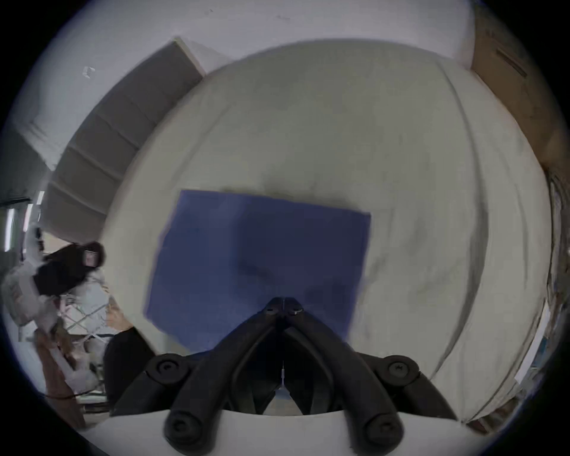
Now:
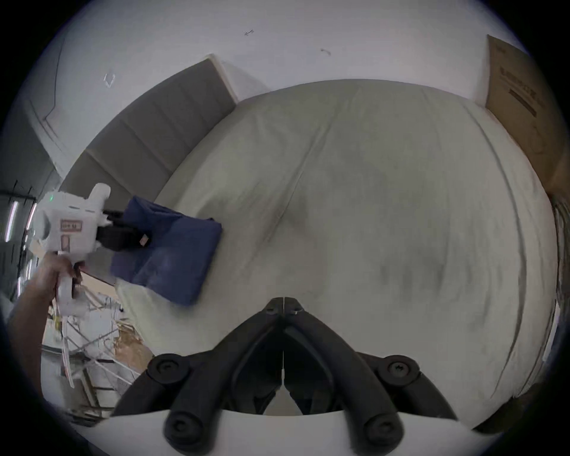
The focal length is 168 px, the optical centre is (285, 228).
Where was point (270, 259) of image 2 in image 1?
[168, 203]
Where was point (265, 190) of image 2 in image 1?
[182, 151]
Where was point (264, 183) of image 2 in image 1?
[184, 146]
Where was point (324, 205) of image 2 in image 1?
[209, 155]
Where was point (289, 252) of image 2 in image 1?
[178, 196]
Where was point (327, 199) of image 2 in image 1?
[213, 149]
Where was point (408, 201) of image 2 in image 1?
[281, 137]
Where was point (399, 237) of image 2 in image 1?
[255, 172]
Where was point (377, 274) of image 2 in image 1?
[223, 208]
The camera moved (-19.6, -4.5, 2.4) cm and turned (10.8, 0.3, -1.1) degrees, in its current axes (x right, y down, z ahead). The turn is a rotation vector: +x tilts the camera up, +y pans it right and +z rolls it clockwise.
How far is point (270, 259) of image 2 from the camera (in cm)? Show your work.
Match in image 1: (168, 203)
Lens distortion: too large to triangulate
Depth ≈ 24.2 cm
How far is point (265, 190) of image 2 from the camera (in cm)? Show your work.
Match in image 1: (182, 151)
Lens distortion: too large to triangulate
Depth ≈ 31.6 cm
